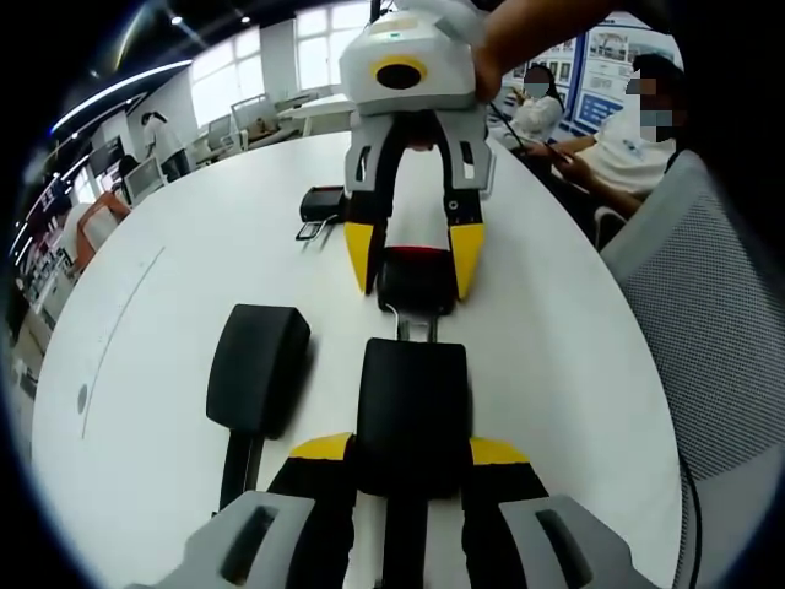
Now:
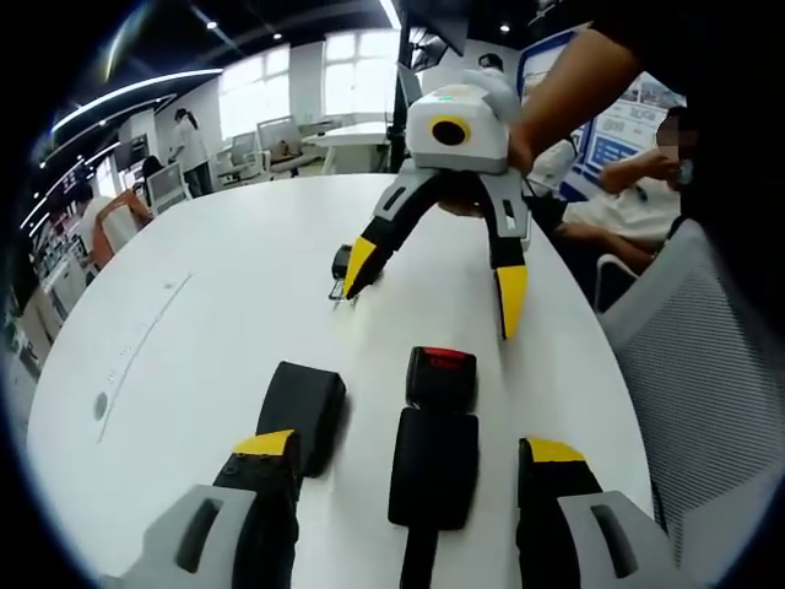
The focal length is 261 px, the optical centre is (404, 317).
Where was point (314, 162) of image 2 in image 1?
[292, 136]
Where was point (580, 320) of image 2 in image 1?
[578, 255]
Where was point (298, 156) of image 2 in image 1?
[276, 132]
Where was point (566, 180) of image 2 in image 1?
[553, 137]
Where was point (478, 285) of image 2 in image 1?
hidden
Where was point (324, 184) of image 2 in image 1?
[298, 146]
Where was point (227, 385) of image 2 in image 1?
[191, 346]
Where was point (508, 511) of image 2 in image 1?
hidden
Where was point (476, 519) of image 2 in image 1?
hidden
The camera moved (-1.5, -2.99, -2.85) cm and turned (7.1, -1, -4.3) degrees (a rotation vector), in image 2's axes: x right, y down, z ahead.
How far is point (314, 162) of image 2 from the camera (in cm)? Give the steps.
Same point in image 1: (292, 136)
Lens distortion: too large to triangulate
Estimated depth ≈ 207.9 cm
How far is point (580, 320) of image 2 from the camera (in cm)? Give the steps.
Same point in image 1: (578, 255)
Lens distortion: too large to triangulate
Estimated depth ≈ 25.8 cm
